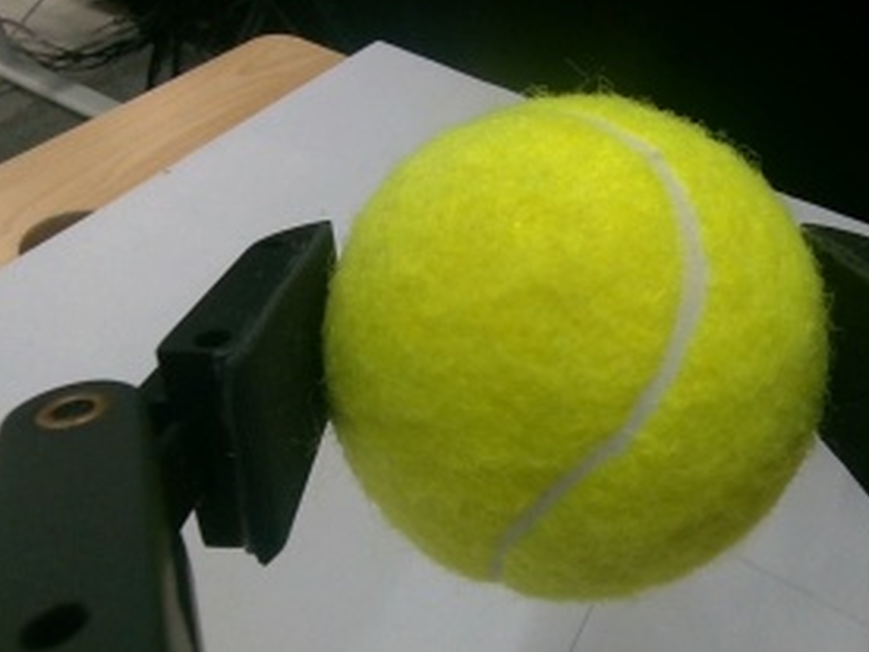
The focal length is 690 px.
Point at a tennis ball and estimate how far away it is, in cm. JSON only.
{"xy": [577, 307], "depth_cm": 7.4}
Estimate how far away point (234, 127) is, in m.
0.45
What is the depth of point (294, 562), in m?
0.24
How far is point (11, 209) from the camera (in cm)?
37.1
